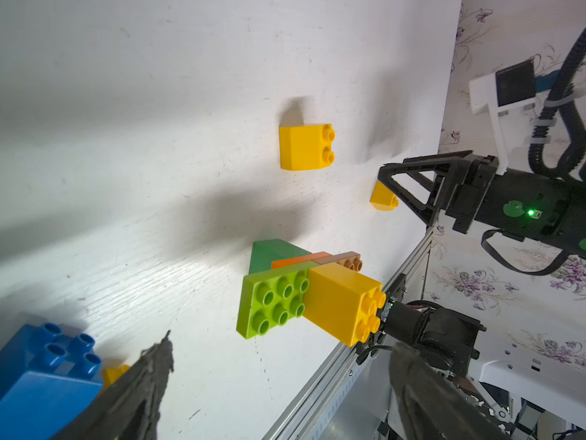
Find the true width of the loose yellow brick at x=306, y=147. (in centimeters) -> I'd estimate 4.1 cm.
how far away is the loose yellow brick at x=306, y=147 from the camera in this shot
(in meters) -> The camera is 0.192 m from the loose yellow brick at x=306, y=147.
